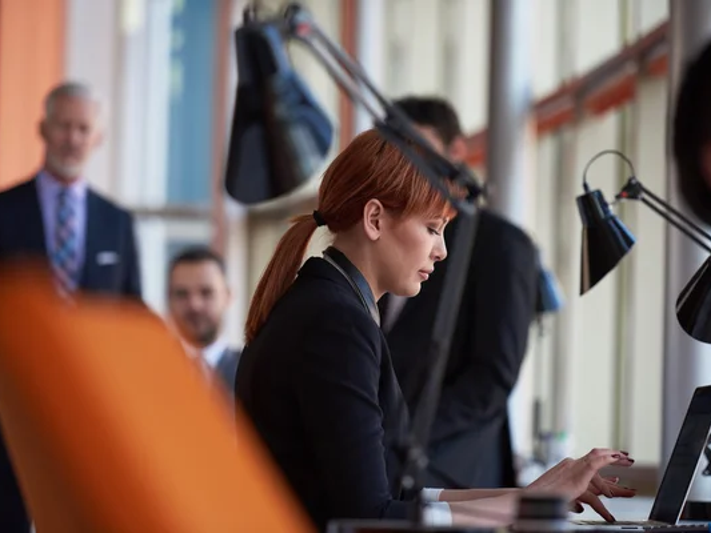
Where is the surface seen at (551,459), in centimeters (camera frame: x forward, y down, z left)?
(964, 65, -66)

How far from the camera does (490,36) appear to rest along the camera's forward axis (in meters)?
12.2

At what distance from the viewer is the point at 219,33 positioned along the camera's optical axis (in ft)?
84.2

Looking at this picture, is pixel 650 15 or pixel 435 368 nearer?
pixel 435 368

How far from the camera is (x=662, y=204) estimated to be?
211 inches

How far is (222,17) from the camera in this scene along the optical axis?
25.6 meters

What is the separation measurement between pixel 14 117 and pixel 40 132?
4833 mm

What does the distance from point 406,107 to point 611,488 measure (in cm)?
311

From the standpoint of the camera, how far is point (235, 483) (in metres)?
2.53

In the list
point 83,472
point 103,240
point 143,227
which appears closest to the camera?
point 83,472

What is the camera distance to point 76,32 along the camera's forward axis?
19764mm

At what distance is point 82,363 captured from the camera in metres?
2.45

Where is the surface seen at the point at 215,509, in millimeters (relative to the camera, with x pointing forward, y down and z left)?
(2468, 209, 120)

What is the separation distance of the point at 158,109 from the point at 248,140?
22.3 m

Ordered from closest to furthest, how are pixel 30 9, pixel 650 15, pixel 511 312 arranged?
pixel 511 312, pixel 650 15, pixel 30 9

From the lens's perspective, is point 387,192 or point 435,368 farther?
point 387,192

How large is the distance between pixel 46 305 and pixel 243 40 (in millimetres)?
1245

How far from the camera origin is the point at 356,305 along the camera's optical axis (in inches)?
170

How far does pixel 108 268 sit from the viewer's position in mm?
9193

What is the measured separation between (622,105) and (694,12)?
16.3ft

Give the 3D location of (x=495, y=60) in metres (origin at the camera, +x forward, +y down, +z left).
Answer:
(12.03, -0.86, -0.59)

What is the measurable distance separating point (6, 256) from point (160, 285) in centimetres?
1691

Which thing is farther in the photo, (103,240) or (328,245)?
(103,240)
